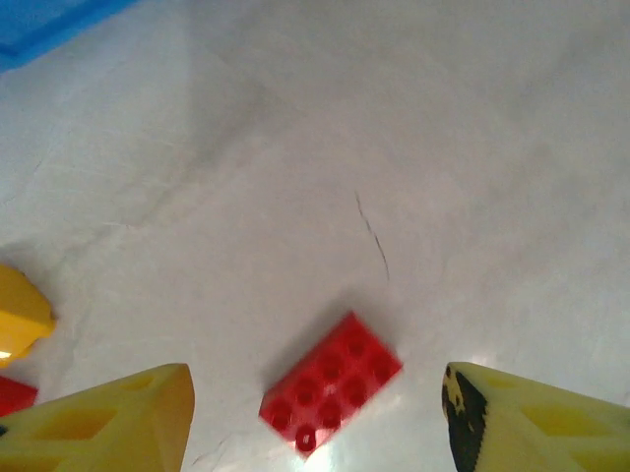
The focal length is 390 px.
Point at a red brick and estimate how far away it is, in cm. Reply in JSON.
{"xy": [333, 381], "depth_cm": 17.4}
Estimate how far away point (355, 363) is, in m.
0.175
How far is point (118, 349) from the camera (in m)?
0.194
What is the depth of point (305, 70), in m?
0.181
